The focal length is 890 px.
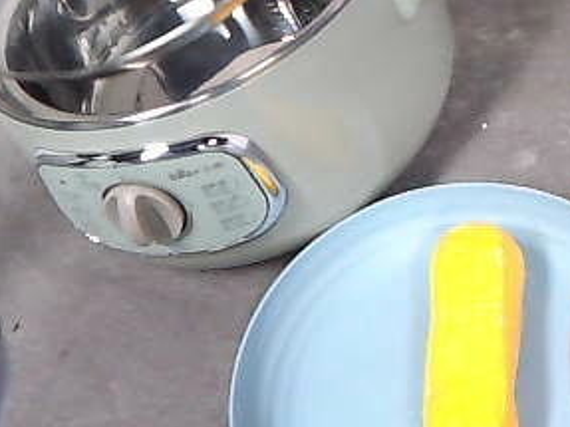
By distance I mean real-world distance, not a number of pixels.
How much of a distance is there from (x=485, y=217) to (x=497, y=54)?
12.5 cm

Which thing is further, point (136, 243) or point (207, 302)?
point (207, 302)

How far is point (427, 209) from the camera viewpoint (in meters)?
0.44

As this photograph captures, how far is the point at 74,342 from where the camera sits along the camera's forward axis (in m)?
0.50

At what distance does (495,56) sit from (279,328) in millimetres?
207

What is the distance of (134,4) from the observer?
52.4 centimetres

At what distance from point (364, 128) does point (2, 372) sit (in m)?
0.31

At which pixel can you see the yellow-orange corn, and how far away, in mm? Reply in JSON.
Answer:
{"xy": [475, 372], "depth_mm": 364}

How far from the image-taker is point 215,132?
38.6 centimetres

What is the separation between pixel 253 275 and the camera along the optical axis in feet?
1.58

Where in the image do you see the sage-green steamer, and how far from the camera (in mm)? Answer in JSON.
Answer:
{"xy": [300, 94], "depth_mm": 389}

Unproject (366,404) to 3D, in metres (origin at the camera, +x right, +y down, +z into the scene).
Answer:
(0.037, 0.086, 0.410)

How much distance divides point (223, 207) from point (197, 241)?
1.07 inches

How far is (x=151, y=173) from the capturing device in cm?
39.6

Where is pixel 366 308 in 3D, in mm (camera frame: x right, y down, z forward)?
(40, 47, 439)

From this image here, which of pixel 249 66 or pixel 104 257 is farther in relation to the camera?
pixel 104 257

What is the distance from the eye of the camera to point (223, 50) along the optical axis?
0.54 m

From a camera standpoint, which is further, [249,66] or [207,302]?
[207,302]

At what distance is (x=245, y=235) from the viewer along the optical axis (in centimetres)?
42.7
